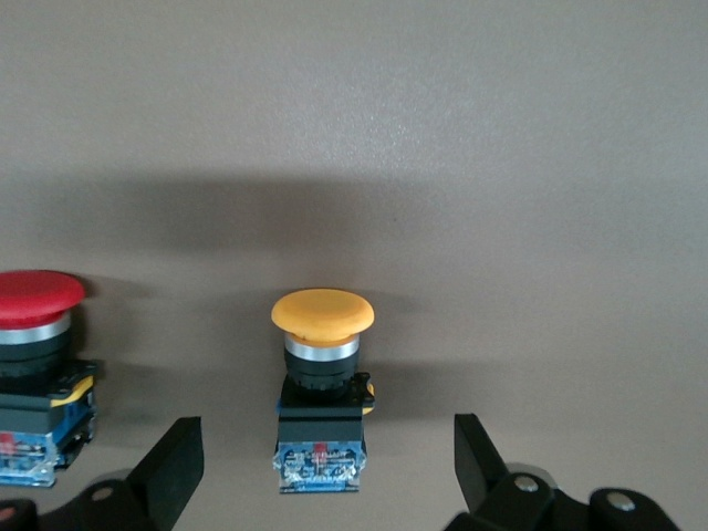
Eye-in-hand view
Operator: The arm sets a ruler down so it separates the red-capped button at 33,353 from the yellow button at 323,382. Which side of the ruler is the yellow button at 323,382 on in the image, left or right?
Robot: right
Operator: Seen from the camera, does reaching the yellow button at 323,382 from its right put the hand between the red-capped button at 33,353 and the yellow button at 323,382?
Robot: no
